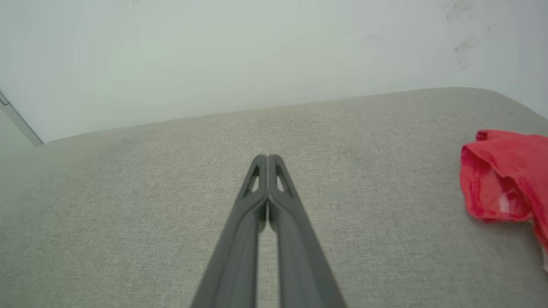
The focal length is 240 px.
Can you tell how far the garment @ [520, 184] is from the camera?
185 mm
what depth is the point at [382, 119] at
365 mm
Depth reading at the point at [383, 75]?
593 mm
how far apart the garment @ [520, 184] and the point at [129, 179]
441 mm
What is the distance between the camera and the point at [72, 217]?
294 mm
